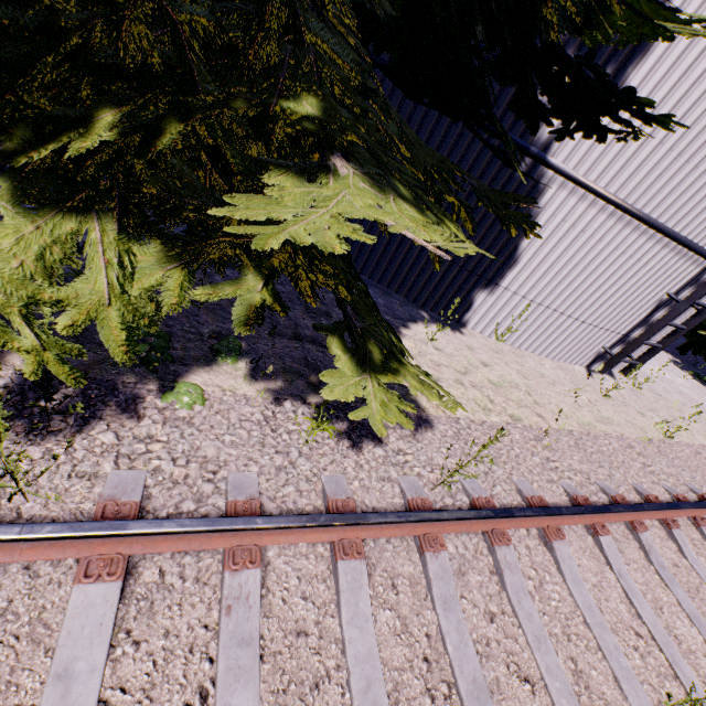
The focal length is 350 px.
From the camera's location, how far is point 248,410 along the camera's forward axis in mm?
3297

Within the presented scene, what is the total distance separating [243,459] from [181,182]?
220 centimetres

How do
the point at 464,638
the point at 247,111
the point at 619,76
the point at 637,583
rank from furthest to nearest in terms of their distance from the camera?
the point at 619,76
the point at 637,583
the point at 464,638
the point at 247,111

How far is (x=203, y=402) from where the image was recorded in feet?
10.1

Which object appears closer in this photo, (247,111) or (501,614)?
(247,111)

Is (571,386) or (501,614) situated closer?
(501,614)

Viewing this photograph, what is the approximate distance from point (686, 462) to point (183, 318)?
846 cm

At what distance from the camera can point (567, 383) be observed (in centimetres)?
680

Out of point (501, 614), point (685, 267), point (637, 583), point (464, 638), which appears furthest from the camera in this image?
point (685, 267)

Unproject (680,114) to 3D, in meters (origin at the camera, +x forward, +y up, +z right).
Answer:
(4.44, 3.00, 4.12)

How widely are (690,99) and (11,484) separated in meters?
7.53

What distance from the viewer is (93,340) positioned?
321 centimetres

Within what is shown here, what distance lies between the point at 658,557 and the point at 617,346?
185 inches

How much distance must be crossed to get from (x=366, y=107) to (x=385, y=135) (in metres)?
0.28

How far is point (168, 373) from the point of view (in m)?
3.29

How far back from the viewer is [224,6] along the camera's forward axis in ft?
7.81

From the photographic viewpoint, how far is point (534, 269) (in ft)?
19.2

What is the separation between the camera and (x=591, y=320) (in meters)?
6.62

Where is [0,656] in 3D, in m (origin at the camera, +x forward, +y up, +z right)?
(1.67, -1.44, -1.67)

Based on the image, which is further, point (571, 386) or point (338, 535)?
point (571, 386)

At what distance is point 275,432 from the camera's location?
10.6 ft

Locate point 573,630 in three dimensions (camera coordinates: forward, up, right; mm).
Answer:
(2998, -2356, 1869)

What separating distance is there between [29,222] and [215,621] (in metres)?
2.61
